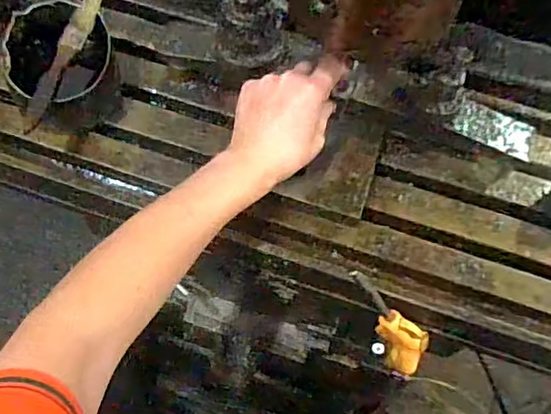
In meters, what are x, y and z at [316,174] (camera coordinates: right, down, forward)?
(0.033, -0.027, 0.515)

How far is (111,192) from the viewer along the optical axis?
510 mm

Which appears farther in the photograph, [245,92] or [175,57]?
[175,57]

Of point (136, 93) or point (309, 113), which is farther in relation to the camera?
point (136, 93)

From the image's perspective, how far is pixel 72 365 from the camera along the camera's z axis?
30.4 centimetres

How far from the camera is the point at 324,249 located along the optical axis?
51.3 cm

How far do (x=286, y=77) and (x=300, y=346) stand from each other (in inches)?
12.82

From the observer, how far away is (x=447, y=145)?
54.9 centimetres

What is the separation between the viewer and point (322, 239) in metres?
0.512

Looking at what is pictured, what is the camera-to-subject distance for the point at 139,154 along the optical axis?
20.72 inches

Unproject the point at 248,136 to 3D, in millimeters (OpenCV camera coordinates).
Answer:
(-26, -56, 457)

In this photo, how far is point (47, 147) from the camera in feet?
1.618

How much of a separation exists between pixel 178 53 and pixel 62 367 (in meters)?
0.370

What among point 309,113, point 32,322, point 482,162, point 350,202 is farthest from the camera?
point 482,162

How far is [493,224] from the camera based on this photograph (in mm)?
536

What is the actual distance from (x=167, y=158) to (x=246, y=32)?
0.133 meters

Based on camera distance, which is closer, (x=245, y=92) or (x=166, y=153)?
(x=245, y=92)

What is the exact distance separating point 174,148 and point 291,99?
144 millimetres

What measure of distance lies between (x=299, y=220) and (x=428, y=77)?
0.170m

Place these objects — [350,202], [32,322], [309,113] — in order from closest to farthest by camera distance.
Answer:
[32,322] → [309,113] → [350,202]

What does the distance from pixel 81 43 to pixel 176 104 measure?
0.348 feet

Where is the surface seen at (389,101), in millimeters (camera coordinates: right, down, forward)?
(98, -92, 537)

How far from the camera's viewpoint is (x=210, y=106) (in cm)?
55.8
